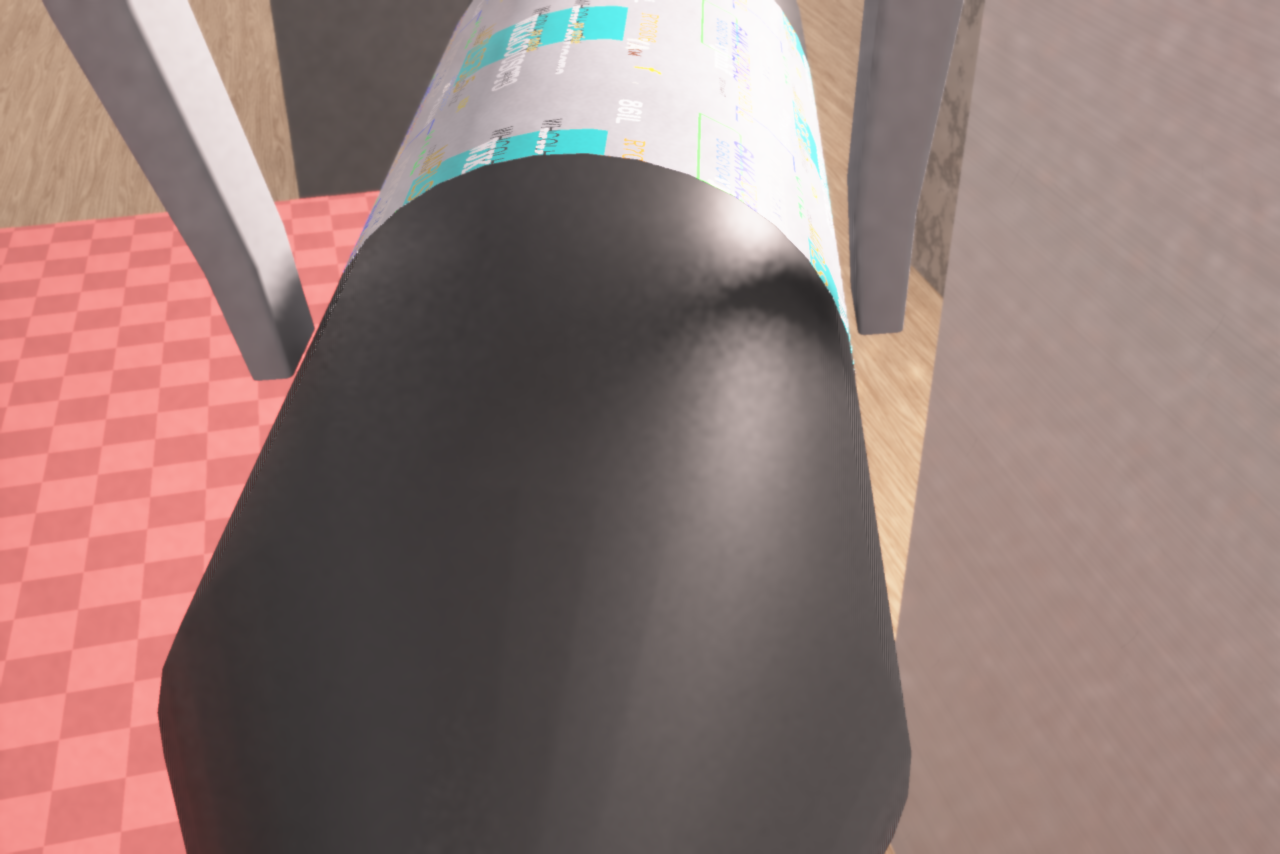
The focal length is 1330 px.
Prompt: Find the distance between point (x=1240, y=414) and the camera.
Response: 758 mm

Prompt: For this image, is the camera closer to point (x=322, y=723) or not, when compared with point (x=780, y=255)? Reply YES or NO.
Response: YES

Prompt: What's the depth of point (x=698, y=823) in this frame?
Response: 122 mm

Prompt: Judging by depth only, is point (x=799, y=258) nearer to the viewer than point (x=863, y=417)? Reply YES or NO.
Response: YES

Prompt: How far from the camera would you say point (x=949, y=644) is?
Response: 1192 mm

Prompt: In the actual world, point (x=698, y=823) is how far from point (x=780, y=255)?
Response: 95 mm

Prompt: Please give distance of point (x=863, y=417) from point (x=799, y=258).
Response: 1934 mm

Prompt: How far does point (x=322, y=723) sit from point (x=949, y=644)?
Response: 1123 mm

